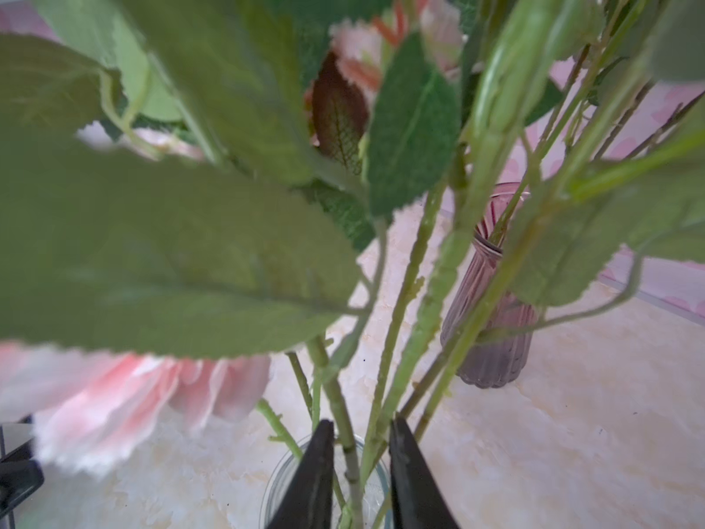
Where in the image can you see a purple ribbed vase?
(493, 321)

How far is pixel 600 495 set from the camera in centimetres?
28.1

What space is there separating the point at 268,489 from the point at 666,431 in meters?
0.435

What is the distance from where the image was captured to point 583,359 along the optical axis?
0.369 meters

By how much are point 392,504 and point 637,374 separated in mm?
431

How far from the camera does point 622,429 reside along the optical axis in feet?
1.033

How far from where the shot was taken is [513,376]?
1.122 ft

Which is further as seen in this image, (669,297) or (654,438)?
(669,297)

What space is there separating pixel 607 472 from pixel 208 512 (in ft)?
1.362

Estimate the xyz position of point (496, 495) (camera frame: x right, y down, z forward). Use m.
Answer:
(0.145, 0.217, 0.292)

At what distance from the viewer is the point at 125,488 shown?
340 millimetres

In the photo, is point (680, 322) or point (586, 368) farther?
point (680, 322)

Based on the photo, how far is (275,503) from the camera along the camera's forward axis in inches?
12.27

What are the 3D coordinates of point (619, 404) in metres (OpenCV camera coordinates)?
(0.308, 0.151, 0.330)

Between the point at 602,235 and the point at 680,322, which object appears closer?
the point at 602,235

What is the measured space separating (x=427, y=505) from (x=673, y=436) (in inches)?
16.78

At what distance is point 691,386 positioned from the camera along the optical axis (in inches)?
13.14

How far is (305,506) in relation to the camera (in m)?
0.062
